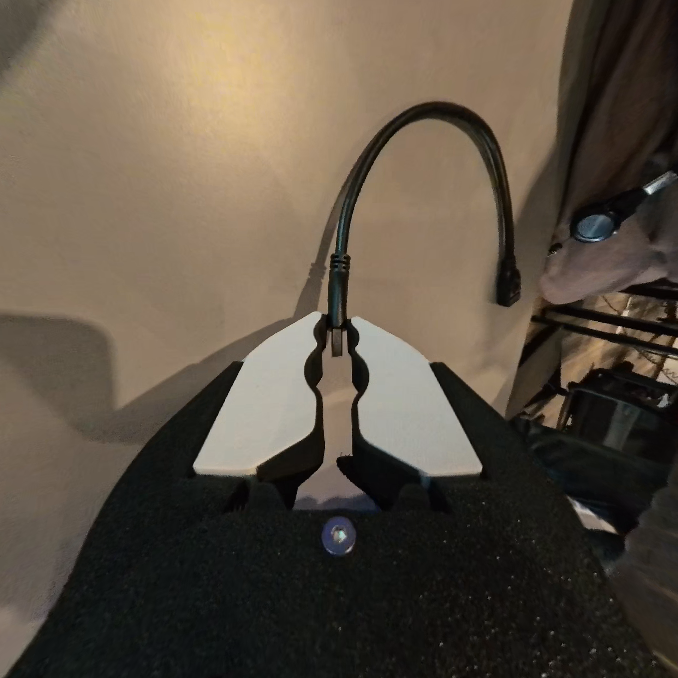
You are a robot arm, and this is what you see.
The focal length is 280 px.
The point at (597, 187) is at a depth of 23.1 centimeters.
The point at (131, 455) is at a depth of 12.6 centimeters.
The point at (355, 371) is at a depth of 10.4 centimeters.
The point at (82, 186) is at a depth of 9.1 centimeters.
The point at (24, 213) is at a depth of 8.7 centimeters.
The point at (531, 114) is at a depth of 19.2 centimeters.
